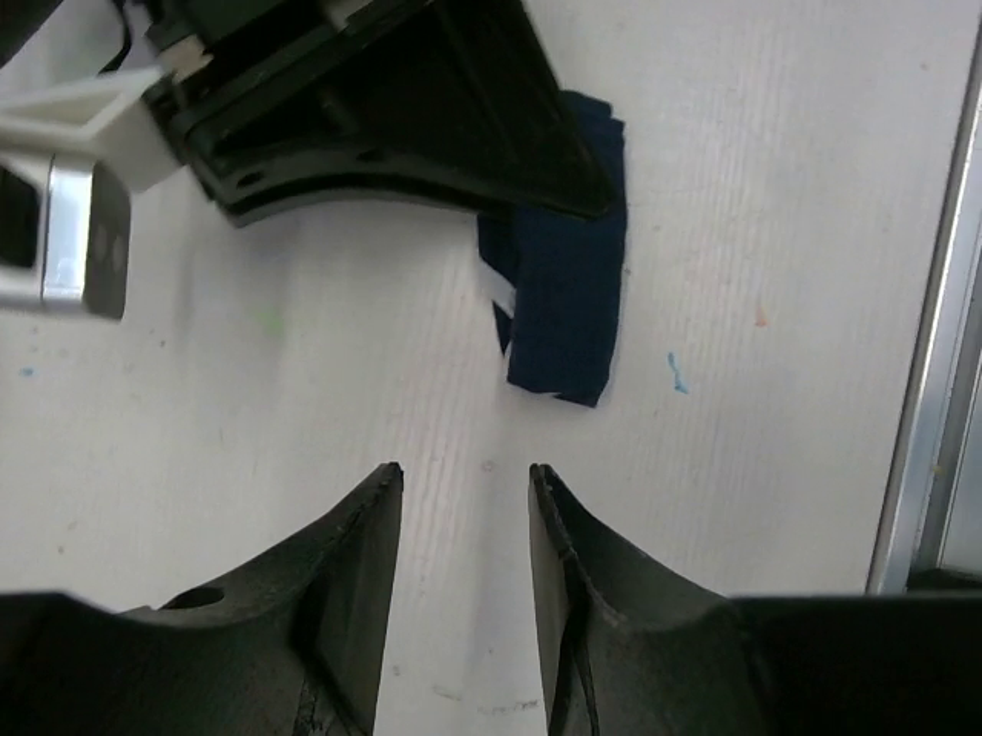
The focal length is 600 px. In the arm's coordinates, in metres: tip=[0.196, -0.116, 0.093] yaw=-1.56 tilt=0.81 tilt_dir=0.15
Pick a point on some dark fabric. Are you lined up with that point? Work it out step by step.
Dark fabric: pixel (563, 261)
Spot straight below the gripper: (507, 428)
Error right in the image ~ 0.021 m
Error up in the image ~ 0.061 m
Image right, in the arm's axes = (cos(yaw), sin(yaw)) = (cos(-1.56), sin(-1.56)) = (0.011, -1.000)
Image up, in the arm's axes = (-sin(yaw), cos(yaw)) = (1.000, 0.011)
Move = error right * image right + error up * image up = 0.021 * (0.011, -1.000) + 0.061 * (1.000, 0.011) = (0.061, -0.020) m
Target = tip + move = (0.196, -0.116) + (0.061, -0.020) = (0.257, -0.136) m
Distance to move = sqrt(0.061**2 + (-0.020)**2) = 0.064 m
Lined up (within 0.02 m)? 0.064 >= 0.02, so no
